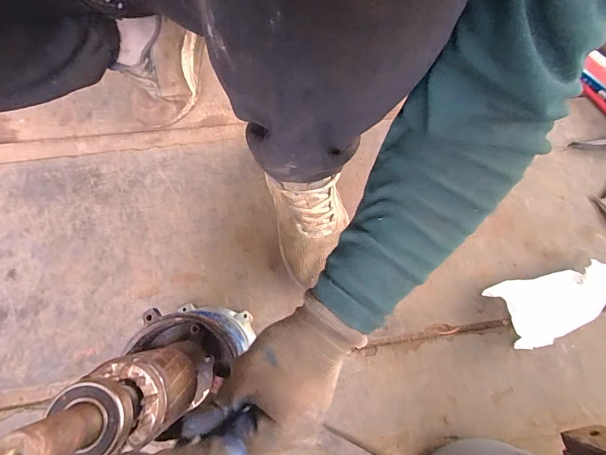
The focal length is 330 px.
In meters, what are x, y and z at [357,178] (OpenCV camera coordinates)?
(0.100, -0.089, 0.606)

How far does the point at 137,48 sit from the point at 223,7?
1.466 feet

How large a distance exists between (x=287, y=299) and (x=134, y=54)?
0.455m

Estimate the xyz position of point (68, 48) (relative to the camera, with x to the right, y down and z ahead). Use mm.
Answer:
(-304, -231, 430)

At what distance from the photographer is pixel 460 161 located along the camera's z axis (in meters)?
0.238

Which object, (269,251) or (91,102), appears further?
(91,102)

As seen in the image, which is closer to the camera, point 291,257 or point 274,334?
point 274,334

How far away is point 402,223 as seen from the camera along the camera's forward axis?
256 millimetres

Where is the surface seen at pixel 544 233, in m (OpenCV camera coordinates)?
(0.435, 0.011, 0.601)

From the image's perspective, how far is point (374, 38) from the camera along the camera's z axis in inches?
5.53

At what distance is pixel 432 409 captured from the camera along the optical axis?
518 millimetres

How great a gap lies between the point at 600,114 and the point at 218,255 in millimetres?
766

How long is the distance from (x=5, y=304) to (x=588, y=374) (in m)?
0.964

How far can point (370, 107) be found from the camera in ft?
0.743

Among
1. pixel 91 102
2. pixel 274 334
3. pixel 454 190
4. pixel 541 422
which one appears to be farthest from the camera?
pixel 91 102

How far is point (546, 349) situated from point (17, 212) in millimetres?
933

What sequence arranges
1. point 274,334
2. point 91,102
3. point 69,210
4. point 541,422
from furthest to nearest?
point 91,102 > point 69,210 > point 541,422 > point 274,334

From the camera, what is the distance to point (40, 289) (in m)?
0.544

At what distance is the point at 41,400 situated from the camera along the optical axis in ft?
1.652

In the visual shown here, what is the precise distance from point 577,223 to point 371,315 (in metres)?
0.568

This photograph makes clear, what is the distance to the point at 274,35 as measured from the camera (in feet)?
0.511

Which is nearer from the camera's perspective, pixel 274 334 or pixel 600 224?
pixel 274 334

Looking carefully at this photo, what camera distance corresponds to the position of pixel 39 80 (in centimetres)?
42.9
